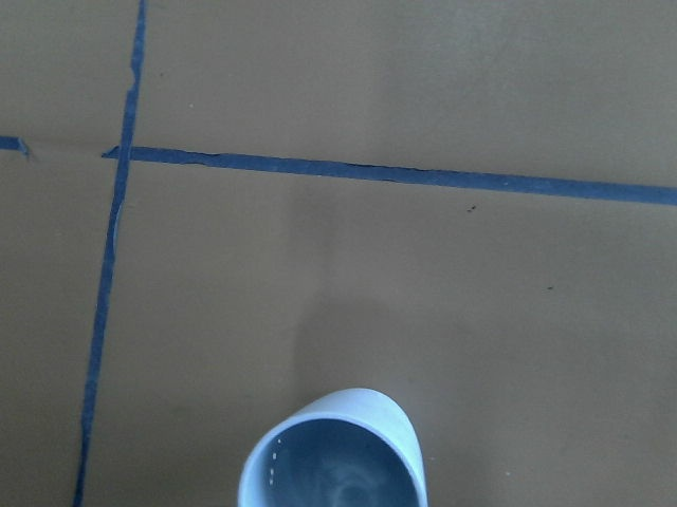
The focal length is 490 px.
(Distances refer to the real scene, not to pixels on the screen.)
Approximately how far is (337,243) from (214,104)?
0.130 metres

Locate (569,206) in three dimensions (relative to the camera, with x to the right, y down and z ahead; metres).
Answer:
(0.135, -0.027, 0.287)

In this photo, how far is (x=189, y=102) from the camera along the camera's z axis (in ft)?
1.108

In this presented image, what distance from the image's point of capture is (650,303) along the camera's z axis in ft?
0.905

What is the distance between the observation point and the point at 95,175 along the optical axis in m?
0.349

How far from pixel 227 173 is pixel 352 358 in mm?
148

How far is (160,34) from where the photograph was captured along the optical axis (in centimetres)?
34.5

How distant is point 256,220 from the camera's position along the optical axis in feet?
1.062

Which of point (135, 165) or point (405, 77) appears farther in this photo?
point (135, 165)

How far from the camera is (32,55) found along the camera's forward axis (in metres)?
0.366

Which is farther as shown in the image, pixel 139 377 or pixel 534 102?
pixel 139 377

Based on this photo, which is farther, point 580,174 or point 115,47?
point 115,47

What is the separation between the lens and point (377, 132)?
1.021 feet

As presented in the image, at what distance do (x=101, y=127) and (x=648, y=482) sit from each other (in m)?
0.415

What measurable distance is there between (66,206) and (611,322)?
368 millimetres

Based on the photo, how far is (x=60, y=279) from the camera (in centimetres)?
35.0

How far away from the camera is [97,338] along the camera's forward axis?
13.46 inches

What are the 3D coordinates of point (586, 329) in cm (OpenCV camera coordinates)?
(14.2, 4.5, 28.2)

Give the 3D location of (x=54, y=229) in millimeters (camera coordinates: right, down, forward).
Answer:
(-206, -16, 353)

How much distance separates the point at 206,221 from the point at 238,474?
6.60 inches

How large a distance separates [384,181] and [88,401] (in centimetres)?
25.5
